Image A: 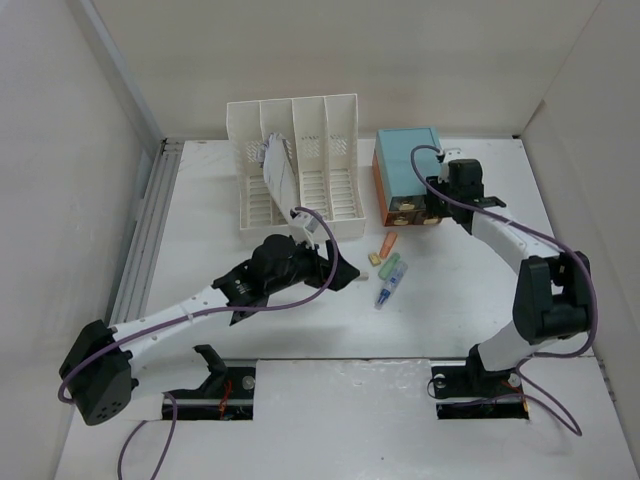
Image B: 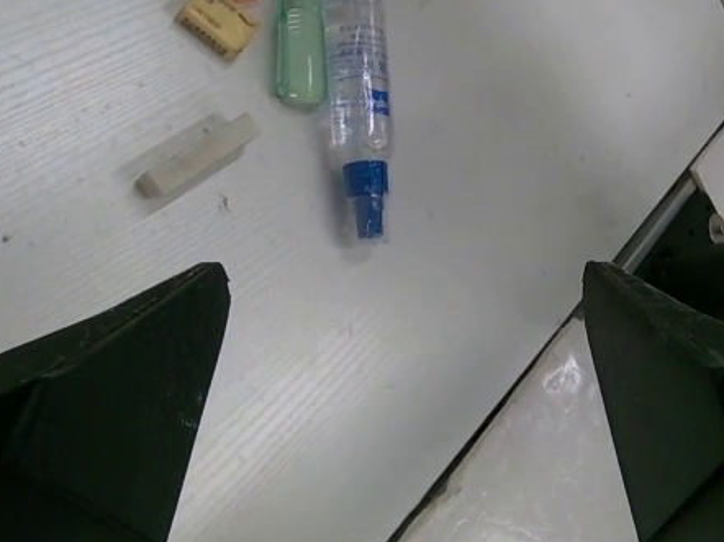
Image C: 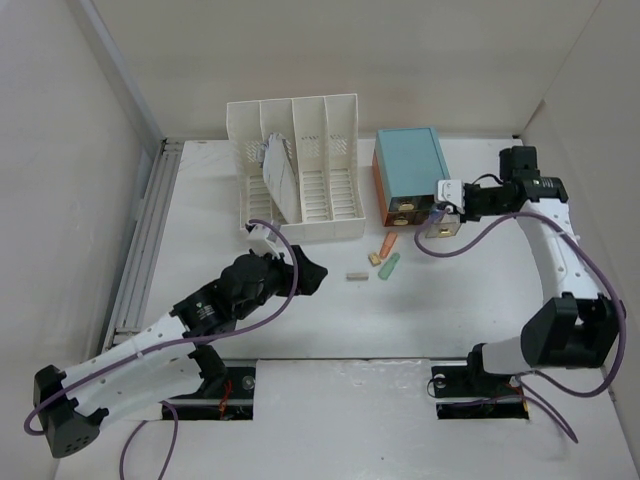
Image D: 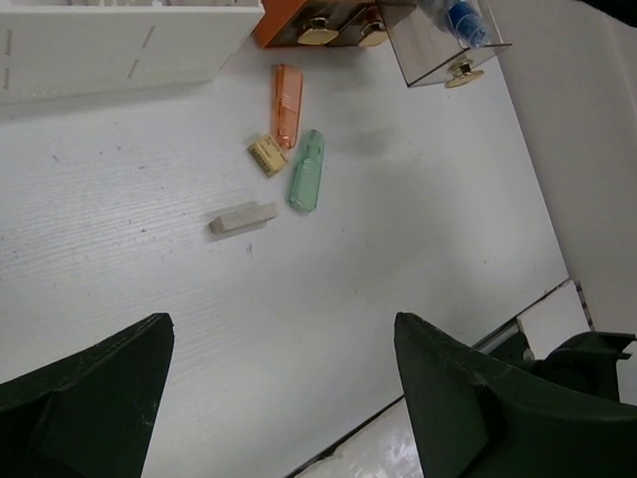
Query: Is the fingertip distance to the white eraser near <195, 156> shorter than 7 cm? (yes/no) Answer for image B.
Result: No.
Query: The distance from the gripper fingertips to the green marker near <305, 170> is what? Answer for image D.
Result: About 27.5 cm from the green marker near <305, 170>.
